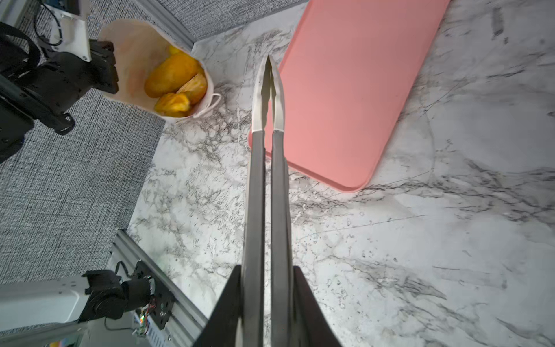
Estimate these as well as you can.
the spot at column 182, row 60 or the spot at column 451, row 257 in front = the spot at column 451, row 257
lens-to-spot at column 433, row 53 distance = 11.5 in
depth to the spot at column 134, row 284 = 18.4 in
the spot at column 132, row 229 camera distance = 25.6 in
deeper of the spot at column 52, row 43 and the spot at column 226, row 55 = the spot at column 226, row 55
